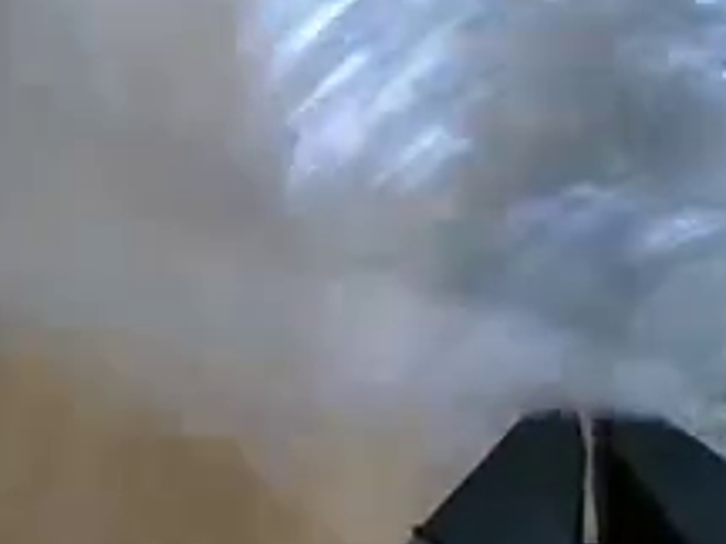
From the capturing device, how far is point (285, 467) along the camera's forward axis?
186mm

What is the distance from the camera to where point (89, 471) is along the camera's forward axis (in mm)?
172

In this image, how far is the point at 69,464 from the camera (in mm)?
171

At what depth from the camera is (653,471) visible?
8.0 centimetres

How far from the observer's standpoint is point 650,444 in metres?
0.09

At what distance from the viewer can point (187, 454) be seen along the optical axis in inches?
7.08

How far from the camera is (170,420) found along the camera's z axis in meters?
0.18

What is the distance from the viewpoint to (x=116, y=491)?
0.17 meters

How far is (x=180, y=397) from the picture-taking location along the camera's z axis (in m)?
0.18
